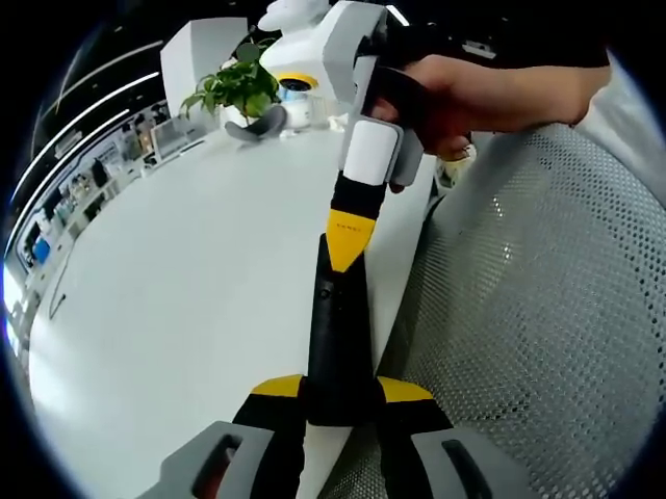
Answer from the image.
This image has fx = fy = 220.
distance from the spot at pixel column 203, row 394 to the black remote at column 339, row 344 = 4 inches
depth at the white table at column 177, row 281 = 7 inches
foreground pick, the spot at pixel column 372, row 155 vs the spot at pixel column 203, row 394 = the spot at pixel column 372, row 155
the black remote at column 339, row 344 depth (from camera) = 4 inches
